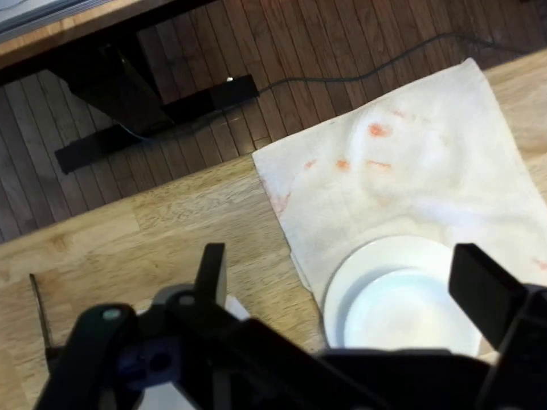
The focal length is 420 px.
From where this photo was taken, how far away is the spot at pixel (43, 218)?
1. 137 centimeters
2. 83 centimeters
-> 1
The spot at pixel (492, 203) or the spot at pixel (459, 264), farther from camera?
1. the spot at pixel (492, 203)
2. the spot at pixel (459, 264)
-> 1
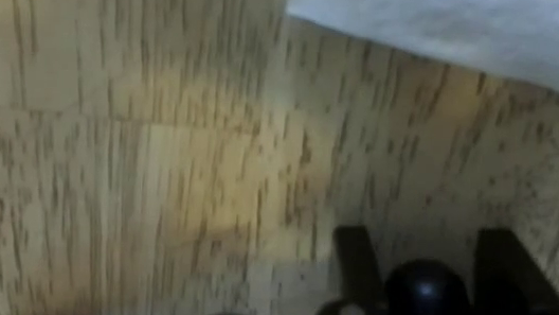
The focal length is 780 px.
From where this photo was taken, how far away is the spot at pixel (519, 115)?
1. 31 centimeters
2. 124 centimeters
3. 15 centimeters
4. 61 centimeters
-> 3
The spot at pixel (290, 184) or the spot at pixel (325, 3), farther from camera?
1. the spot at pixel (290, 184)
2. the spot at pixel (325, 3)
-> 1
